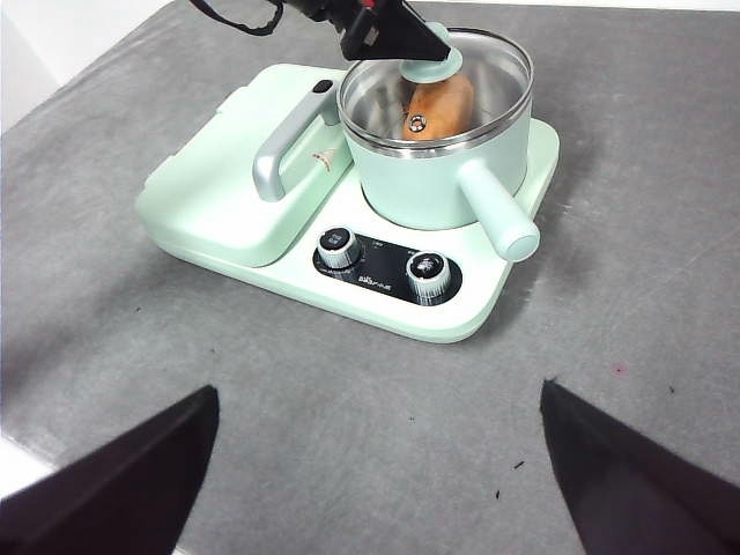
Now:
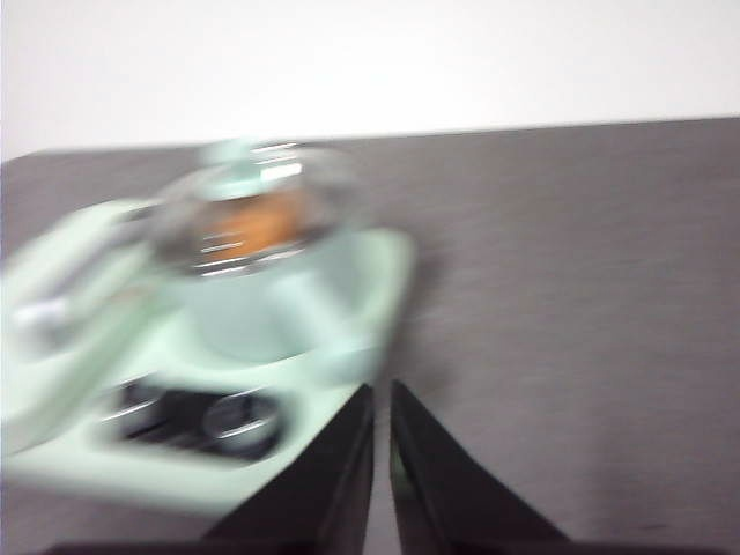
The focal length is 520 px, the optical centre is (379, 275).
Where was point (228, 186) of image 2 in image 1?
[422, 70]
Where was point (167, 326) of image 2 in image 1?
[348, 187]
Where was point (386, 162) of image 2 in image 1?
[549, 36]
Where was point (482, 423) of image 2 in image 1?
[608, 307]
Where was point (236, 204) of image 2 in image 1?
[426, 90]
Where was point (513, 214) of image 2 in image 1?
[677, 111]
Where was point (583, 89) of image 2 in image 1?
out of view
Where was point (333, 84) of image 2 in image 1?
out of view
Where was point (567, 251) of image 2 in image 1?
[725, 159]
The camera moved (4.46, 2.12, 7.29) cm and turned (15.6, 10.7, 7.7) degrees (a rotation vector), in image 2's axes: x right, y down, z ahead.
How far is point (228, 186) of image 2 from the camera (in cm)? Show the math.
Same point in image 1: (422, 70)
Lens distortion: small
Corrected for the turn = (422, 70) rotated by (-15.6, -10.7, -7.7) degrees = (308, 223)
Shift in x = 308 − 228 = 80 px
Pixels from centre = 308 − 379 = -71 px
Depth = (focal length × move right − pixels from centre × move ahead) / shift = (520 × 4.46 − (-71) × 7.29) / 80 = (2319.2 − (-517.59)) / 80 = 2836.79 / 80 = 35.5 cm
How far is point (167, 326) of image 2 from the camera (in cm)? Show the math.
Same point in image 1: (348, 187)
Lens distortion: small
Corrected for the turn = (348, 187) rotated by (-15.6, -10.7, -7.7) degrees = (246, 341)
Shift in x = 246 − 167 = 79 px
Pixels from centre = 246 − 379 = -133 px
Depth = (focal length × move right − pixels from centre × move ahead) / shift = (520 × 4.46 − (-133) × 7.29) / 79 = (2319.2 − (-969.57)) / 79 = 3288.77 / 79 = 41.6 cm
